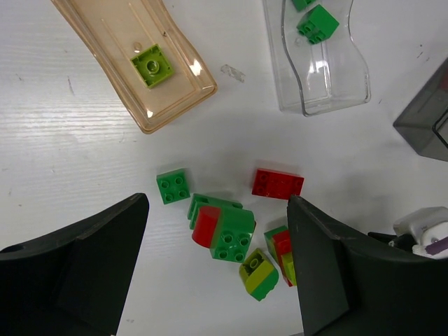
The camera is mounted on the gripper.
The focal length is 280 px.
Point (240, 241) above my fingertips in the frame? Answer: No.
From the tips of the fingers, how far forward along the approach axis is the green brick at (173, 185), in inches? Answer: About 4.0 inches along the axis.
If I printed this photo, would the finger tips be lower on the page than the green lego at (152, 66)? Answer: Yes.
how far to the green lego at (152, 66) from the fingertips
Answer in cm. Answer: Roughly 19.6 centimeters.
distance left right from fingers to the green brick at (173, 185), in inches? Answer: It's 2.0 inches to the left.
